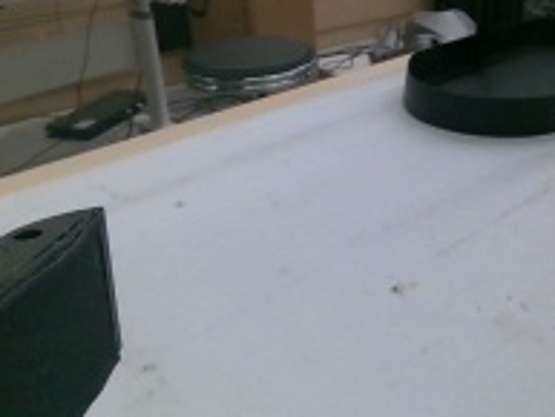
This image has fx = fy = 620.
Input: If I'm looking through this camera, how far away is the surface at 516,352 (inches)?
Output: The camera is 10 inches from the surface at 516,352.
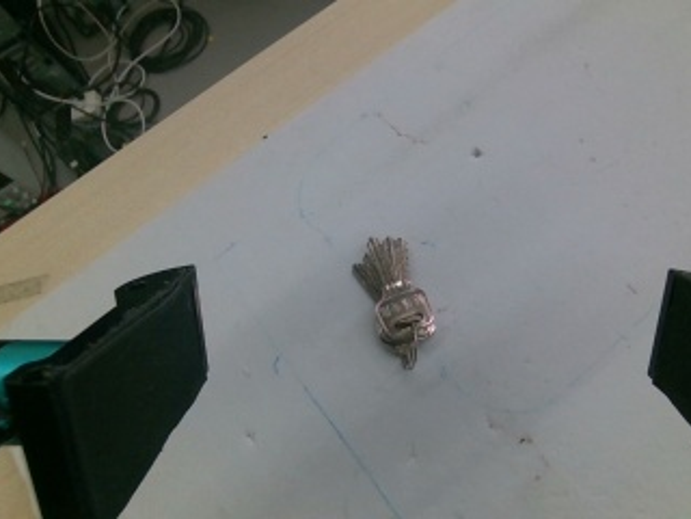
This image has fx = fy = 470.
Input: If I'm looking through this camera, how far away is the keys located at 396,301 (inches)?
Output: The camera is 9 inches from the keys located at 396,301.
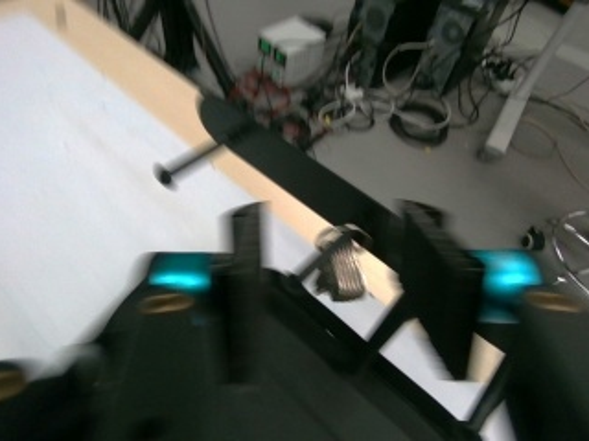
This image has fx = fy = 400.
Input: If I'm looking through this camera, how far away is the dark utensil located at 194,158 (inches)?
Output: The camera is 6 inches from the dark utensil located at 194,158.
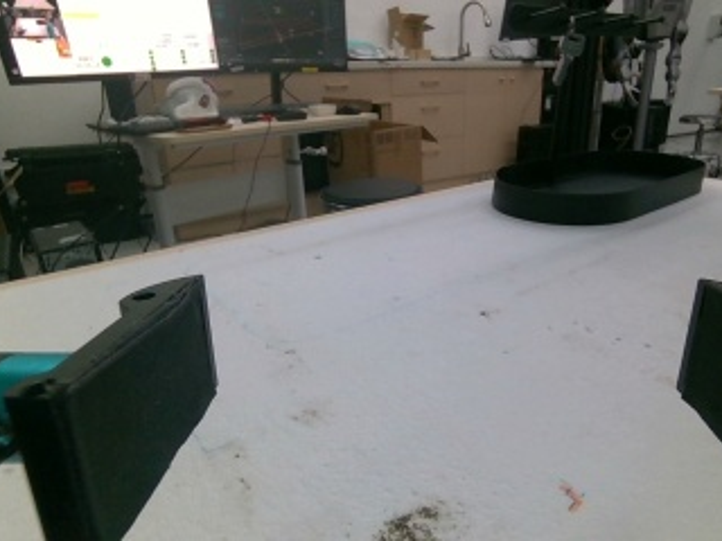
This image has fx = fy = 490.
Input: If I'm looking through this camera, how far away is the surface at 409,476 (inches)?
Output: The camera is 7 inches from the surface at 409,476.
